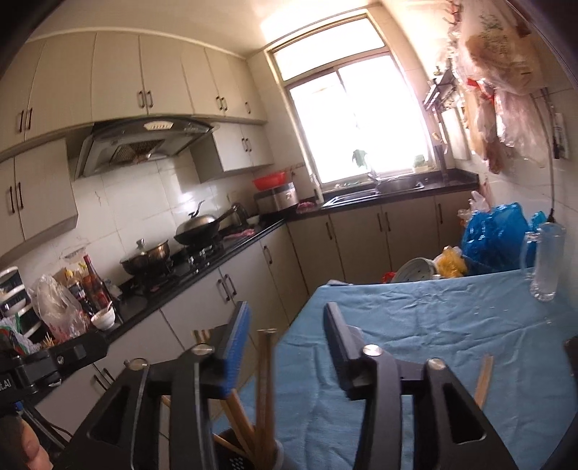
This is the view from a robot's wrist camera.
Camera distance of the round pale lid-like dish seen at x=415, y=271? It's 79 centimeters away.
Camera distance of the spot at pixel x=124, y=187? It's 112 centimeters away.
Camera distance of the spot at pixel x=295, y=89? It's 181 centimeters away.
